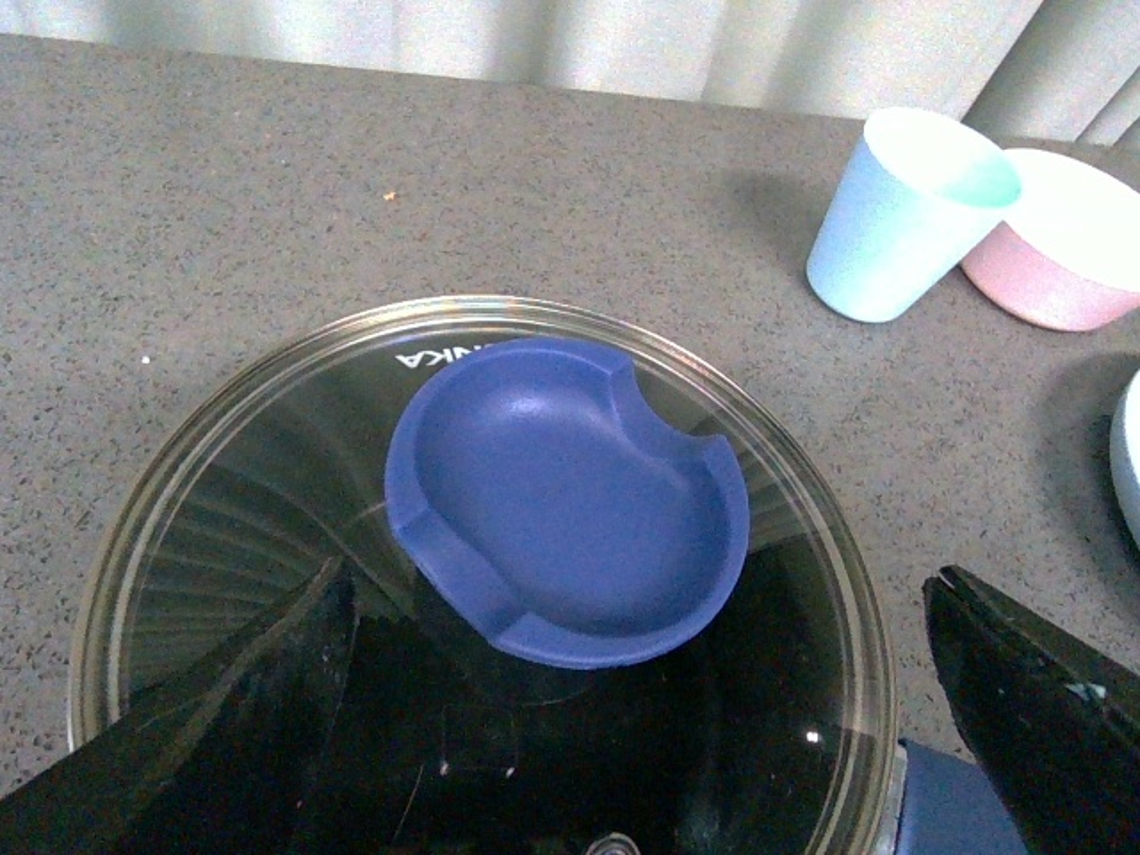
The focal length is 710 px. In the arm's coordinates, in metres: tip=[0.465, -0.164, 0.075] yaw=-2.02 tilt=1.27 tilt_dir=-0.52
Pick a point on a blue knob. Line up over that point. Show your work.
Blue knob: at (567, 504)
Going straight down, the gripper lands at: (612, 618)
Gap right in the picture ~ -0.008 m
Gap up in the picture ~ 0.021 m
Picture right, in the arm's axes = (cos(yaw), sin(yaw)) = (cos(-2.02), sin(-2.02)) = (-0.434, -0.901)
Picture up, in the arm's axes = (-sin(yaw), cos(yaw)) = (0.901, -0.434)
Move = gap right * picture right + gap up * picture up = -0.008 * (-0.434, -0.901) + 0.021 * (0.901, -0.434) = (0.022, -0.002) m
Goal = tip + move = (0.465, -0.164) + (0.022, -0.002) = (0.487, -0.166) m
Length of the move = sqrt(0.022**2 + (-0.002)**2) = 0.022 m
Lined up before the move (within 0.02 m)? 0.022 >= 0.02, so no
